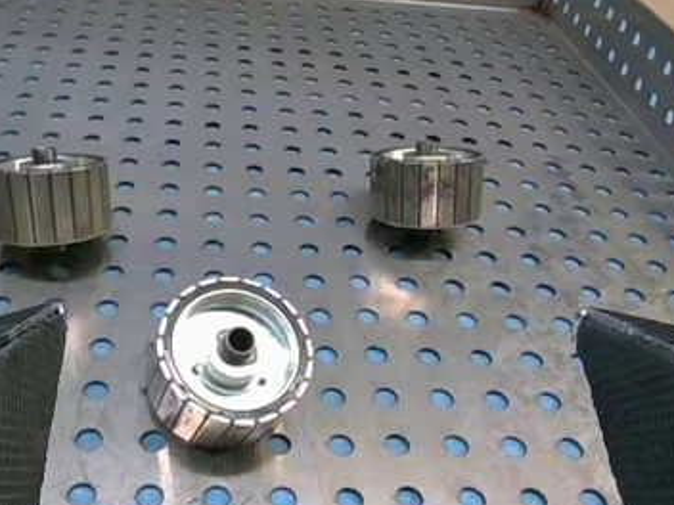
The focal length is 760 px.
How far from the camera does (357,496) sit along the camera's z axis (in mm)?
176

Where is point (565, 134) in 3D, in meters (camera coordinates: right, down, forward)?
(0.095, -0.050, 0.335)

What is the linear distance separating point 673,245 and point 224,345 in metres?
0.188

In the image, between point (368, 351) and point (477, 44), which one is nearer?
point (368, 351)

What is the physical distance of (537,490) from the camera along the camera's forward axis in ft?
0.611

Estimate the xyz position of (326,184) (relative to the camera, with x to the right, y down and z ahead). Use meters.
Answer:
(-0.005, -0.024, 0.272)

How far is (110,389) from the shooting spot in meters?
0.183

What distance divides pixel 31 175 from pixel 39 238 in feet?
0.061

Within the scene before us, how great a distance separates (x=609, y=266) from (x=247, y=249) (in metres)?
0.125

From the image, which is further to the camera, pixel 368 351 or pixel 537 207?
pixel 537 207

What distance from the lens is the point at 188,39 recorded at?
0.348 m

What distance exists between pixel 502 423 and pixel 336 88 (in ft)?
0.583

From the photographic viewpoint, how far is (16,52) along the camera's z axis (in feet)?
1.017

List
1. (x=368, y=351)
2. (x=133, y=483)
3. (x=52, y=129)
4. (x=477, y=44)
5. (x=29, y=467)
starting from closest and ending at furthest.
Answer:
(x=29, y=467) < (x=133, y=483) < (x=368, y=351) < (x=52, y=129) < (x=477, y=44)

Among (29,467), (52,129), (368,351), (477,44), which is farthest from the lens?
(477,44)

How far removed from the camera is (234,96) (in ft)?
1.014

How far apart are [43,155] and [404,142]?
0.144 m

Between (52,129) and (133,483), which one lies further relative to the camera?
(52,129)

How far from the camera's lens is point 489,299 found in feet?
0.790

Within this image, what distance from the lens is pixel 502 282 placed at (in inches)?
9.80

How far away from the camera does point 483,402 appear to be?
0.674 feet

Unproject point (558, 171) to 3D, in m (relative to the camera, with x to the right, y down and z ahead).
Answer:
(0.085, -0.032, 0.311)

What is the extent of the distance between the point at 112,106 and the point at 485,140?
151 millimetres
